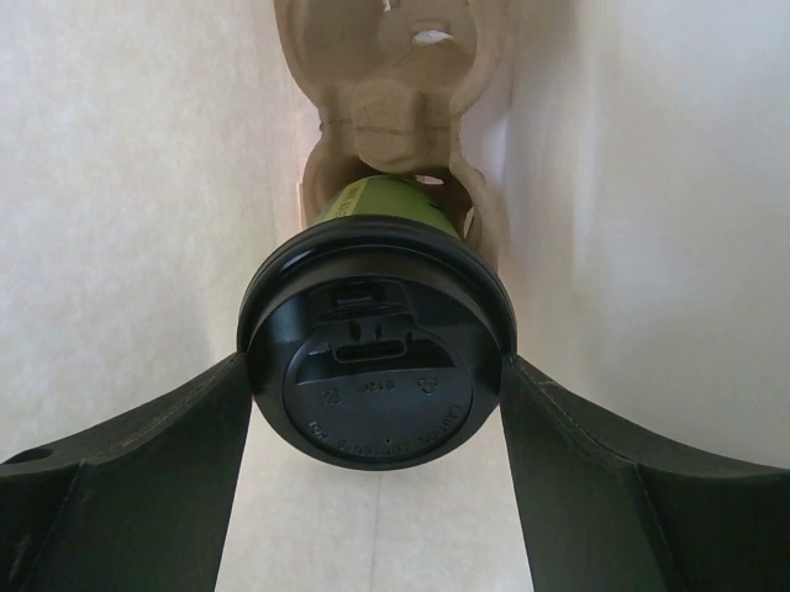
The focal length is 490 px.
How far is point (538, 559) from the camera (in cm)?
10.5
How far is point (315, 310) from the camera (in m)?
0.130
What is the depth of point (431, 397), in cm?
14.0
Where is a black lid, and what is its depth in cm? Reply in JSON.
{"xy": [377, 326], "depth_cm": 13.2}
